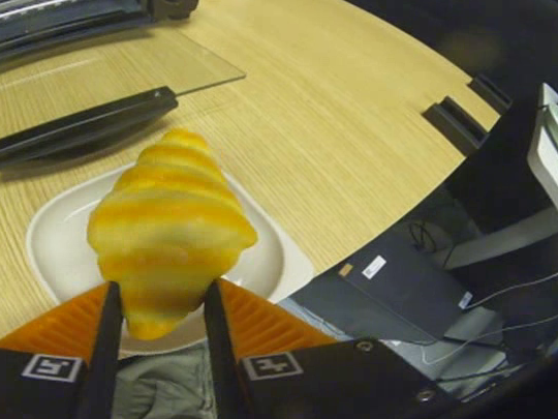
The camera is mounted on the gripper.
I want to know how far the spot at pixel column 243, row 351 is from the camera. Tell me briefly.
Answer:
Around 94 millimetres.
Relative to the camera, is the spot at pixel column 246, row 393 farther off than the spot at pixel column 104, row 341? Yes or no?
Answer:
no
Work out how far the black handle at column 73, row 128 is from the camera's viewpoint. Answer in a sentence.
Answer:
It's roughly 177 millimetres from the lens.
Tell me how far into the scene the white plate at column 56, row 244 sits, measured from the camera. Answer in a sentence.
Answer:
The depth is 170 millimetres.
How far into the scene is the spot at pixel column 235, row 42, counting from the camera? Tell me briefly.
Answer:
323 millimetres.
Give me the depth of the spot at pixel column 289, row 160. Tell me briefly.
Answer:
Depth: 259 millimetres.
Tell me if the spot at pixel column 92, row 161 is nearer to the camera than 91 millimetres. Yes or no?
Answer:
no
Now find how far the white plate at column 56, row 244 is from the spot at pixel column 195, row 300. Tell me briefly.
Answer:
Somewhere around 103 millimetres.
